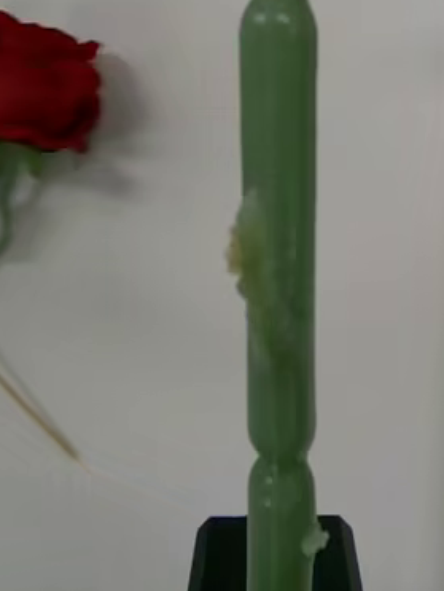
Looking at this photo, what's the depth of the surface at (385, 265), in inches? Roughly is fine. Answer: 11
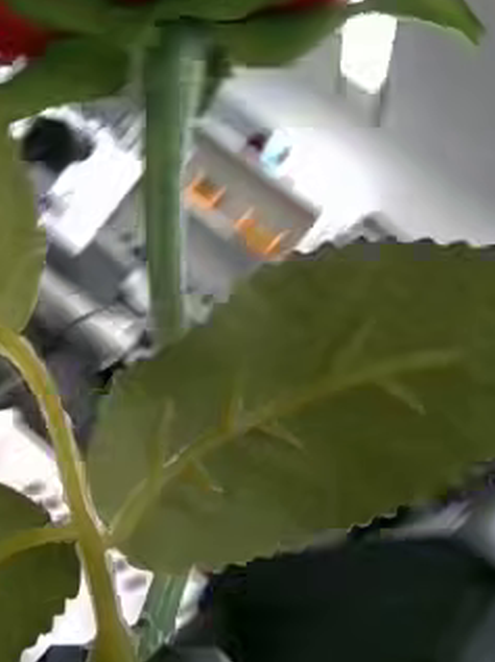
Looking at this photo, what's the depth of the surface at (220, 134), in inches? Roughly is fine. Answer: 238
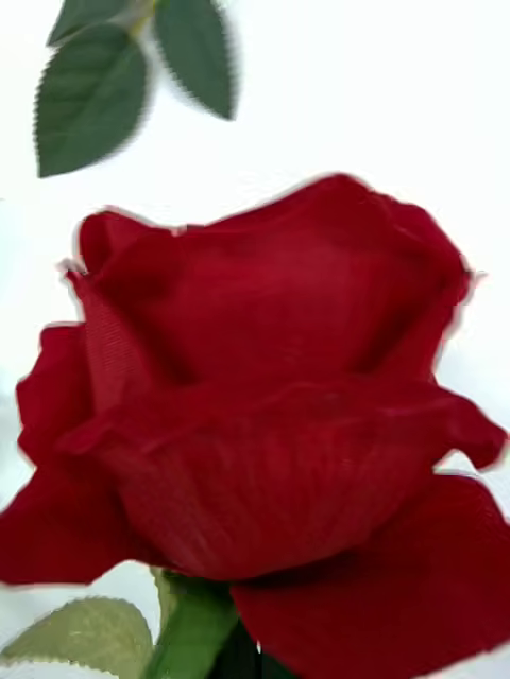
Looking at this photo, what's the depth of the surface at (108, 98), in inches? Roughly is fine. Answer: 8
